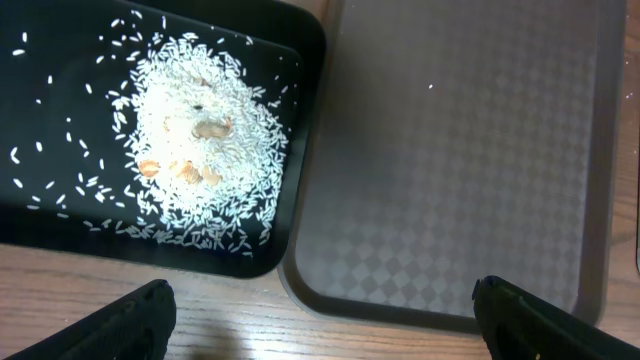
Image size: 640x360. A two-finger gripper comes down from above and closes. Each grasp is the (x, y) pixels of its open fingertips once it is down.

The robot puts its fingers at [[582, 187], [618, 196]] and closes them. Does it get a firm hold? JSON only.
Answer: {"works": true}

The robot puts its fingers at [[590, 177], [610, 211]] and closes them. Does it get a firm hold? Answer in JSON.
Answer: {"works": false, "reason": "slips"}

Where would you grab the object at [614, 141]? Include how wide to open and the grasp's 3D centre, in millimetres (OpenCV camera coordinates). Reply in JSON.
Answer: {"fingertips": [[584, 188], [616, 200]], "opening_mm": 41, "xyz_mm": [272, 14, 314]}

